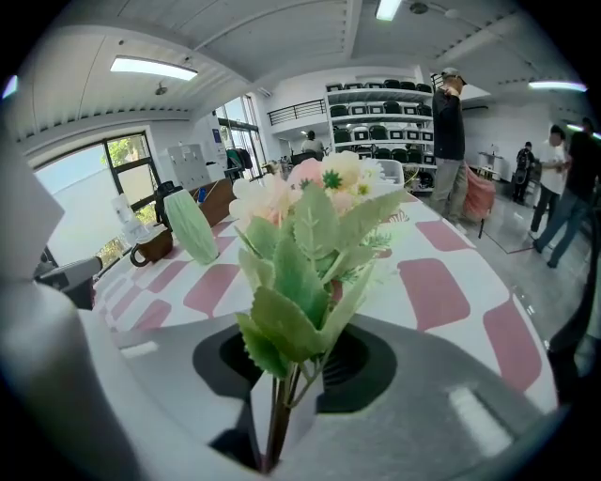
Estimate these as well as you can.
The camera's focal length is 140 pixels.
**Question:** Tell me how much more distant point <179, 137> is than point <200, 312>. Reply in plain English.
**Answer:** My estimate is 2.132 m.

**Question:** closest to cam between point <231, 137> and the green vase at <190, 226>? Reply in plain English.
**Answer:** The nearer one is the green vase at <190, 226>.

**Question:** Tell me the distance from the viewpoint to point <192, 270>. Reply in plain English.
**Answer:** It's about 0.210 m away.

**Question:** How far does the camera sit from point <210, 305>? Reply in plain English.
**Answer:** Approximately 0.142 m.

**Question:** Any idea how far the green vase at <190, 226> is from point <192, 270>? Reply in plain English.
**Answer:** Somewhere around 0.081 m.

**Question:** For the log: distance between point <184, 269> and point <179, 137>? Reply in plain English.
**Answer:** Close to 3.967 m.

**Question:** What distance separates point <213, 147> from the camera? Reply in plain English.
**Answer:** Looks like 3.188 m.

